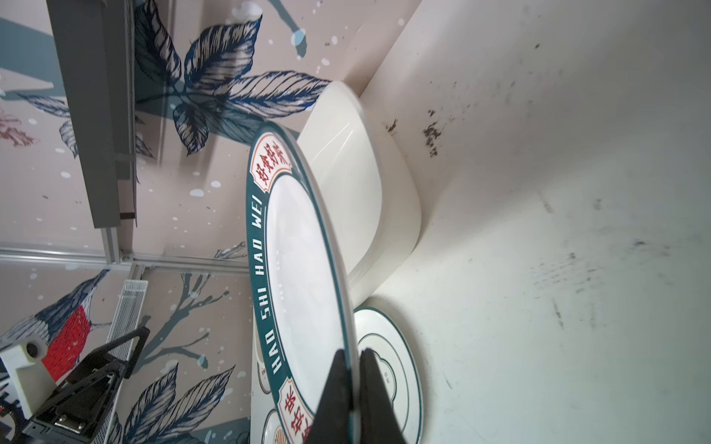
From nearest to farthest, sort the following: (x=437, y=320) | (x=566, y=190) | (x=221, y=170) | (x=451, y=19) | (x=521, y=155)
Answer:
1. (x=566, y=190)
2. (x=521, y=155)
3. (x=437, y=320)
4. (x=451, y=19)
5. (x=221, y=170)

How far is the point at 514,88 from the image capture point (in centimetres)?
25.4

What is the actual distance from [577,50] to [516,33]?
0.070 m

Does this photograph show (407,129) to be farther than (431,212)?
Yes

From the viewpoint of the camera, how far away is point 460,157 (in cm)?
29.1

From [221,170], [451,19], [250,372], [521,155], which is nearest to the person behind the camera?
[521,155]

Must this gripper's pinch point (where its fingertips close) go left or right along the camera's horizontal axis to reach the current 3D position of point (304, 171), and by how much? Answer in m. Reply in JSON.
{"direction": "left", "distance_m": 0.019}

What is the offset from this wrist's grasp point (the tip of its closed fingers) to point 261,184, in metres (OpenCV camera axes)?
(-0.066, -0.073, 0.087)

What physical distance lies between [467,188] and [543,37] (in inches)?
5.85

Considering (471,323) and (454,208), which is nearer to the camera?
(471,323)

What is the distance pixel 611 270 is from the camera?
0.177 meters

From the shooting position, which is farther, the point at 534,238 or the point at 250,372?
the point at 250,372

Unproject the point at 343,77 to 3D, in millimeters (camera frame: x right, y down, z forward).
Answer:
(-21, -259, 490)

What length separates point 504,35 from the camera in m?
0.272

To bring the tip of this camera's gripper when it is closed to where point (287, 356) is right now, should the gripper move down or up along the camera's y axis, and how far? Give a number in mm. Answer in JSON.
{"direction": "down", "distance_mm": 43}

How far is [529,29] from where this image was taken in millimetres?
251

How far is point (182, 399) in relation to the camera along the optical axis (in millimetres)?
718

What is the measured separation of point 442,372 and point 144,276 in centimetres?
95.2

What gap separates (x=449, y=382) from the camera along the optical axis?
260 mm

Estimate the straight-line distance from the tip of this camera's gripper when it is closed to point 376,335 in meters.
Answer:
0.282

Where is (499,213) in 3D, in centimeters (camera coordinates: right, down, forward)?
(14.3, -0.4, 24.7)

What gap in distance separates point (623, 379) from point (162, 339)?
1.001 m

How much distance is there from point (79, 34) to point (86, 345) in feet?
2.597

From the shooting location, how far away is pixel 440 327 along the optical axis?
0.278 m

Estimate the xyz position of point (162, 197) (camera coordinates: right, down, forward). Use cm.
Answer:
(-50.4, -5.2, 65.5)

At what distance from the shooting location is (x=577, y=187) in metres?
0.200

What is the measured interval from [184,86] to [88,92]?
0.202 m
